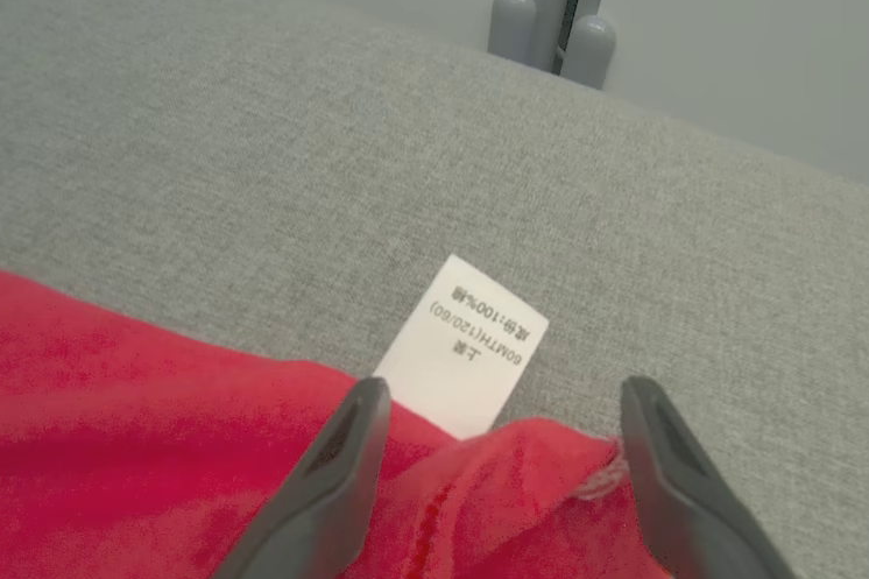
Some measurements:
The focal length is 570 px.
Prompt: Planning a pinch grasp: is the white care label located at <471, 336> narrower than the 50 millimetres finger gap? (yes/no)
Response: Yes

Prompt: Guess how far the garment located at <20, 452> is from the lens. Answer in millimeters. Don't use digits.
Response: Ninety-seven millimetres

